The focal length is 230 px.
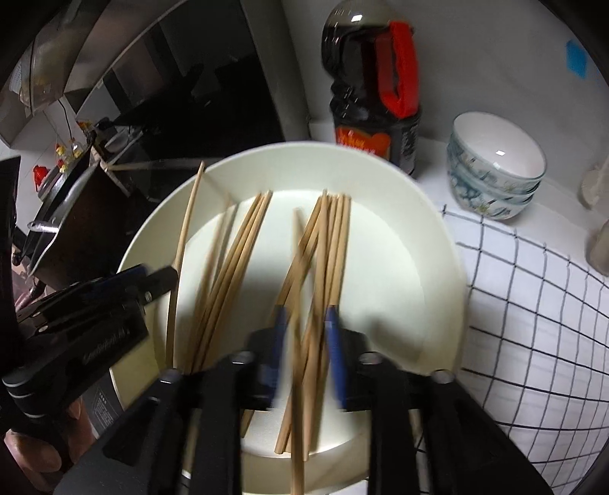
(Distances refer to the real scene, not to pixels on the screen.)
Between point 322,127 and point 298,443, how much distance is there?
0.383 meters

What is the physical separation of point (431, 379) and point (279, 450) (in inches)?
4.97

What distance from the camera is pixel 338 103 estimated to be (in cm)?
19.7

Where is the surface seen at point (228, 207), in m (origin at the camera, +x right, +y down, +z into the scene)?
(-0.091, -0.061, 0.261)

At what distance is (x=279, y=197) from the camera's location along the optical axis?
0.833 feet

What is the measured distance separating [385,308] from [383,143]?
15.4 centimetres

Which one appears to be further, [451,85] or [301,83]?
[301,83]

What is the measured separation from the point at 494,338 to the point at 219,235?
11.76 inches

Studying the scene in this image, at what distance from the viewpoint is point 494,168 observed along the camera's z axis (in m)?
0.144

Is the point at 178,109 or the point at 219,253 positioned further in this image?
the point at 178,109

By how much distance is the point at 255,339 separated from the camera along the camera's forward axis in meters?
0.095

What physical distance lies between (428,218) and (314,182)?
0.418 feet

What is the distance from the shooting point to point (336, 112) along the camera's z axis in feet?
0.674

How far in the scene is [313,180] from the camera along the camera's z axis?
234 mm

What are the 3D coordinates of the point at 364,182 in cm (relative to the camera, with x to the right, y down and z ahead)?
(5.3, -7.0, 20.3)

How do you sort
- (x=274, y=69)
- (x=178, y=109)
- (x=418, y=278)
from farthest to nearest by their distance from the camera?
1. (x=178, y=109)
2. (x=274, y=69)
3. (x=418, y=278)

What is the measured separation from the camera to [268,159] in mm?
226

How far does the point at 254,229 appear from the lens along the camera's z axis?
23.2cm

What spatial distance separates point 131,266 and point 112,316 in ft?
0.494

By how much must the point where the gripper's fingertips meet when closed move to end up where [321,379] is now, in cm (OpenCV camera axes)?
(1.0, 5.0, 2.3)

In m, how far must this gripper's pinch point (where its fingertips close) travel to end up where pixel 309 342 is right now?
0.045

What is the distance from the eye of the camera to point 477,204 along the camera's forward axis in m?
0.189

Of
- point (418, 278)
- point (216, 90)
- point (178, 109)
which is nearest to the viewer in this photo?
point (418, 278)

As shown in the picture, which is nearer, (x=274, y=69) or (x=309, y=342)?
(x=309, y=342)

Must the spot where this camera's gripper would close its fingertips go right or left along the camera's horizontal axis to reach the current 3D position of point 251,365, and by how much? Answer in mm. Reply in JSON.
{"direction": "left", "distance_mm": 21}

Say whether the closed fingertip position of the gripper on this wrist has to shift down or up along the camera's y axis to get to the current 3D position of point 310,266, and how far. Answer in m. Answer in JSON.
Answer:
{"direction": "up", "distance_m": 0.031}

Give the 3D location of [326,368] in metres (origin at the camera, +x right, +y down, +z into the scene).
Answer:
(0.015, 0.079, 0.157)
